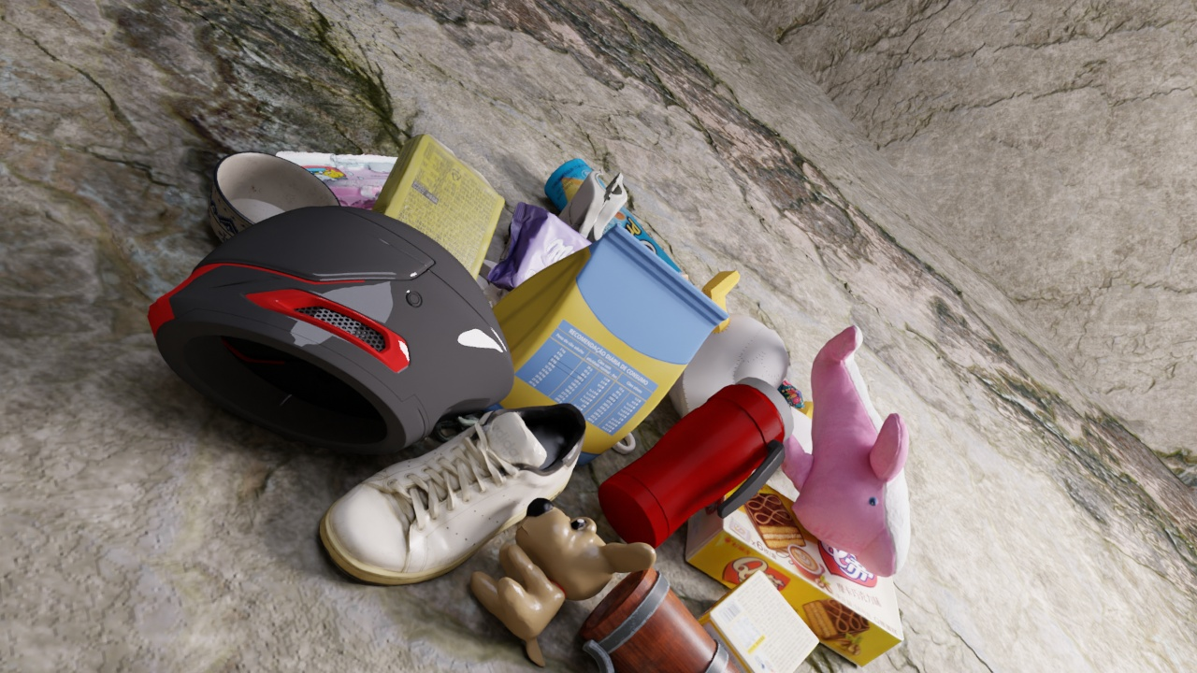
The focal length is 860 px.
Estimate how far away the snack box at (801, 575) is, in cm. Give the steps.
Opposite edges: (696, 513), (902, 640)
Physical span across the line of sight ~ 25.0 cm
Span in the image = sqrt((902 - 696)**2 + (640 - 513)**2) = 242 px
Distance = focal length * physical span / span in the image = 860 * 25.0 / 242 = 88.8 cm
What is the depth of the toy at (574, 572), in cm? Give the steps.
Opposite edges: (527, 657), (649, 544)
Physical span across the line of sight ~ 13.0 cm
Span in the image = sqrt((649 - 527)**2 + (657 - 544)**2) = 166 px
Distance = focal length * physical span / span in the image = 860 * 13.0 / 166 = 67.3 cm
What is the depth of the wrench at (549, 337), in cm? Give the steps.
Opposite edges: (524, 280), (627, 452)
Physical span across the line of sight ~ 21.7 cm
Span in the image = sqrt((627 - 524)**2 + (452 - 280)**2) = 200 px
Distance = focal length * physical span / span in the image = 860 * 21.7 / 200 = 93.3 cm
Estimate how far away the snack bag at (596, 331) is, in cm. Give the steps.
Opposite edges: (643, 242), (508, 408)
Physical span across the line of sight ~ 19.6 cm
Span in the image = sqrt((643 - 508)**2 + (408 - 242)**2) = 214 px
Distance = focal length * physical span / span in the image = 860 * 19.6 / 214 = 78.8 cm
